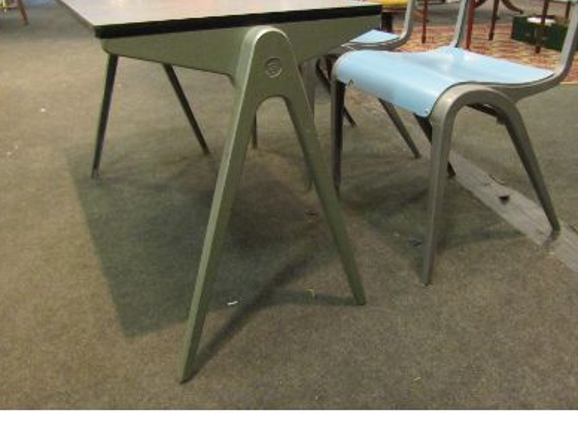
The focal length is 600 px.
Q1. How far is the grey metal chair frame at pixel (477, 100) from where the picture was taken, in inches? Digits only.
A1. 50

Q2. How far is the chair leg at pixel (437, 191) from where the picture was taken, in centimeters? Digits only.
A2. 128

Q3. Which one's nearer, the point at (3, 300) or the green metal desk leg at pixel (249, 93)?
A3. green metal desk leg at pixel (249, 93)

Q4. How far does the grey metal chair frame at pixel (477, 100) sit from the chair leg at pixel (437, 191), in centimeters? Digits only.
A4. 21

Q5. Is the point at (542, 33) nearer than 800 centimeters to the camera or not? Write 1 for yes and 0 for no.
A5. 1

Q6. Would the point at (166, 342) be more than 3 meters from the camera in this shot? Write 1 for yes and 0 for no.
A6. 0

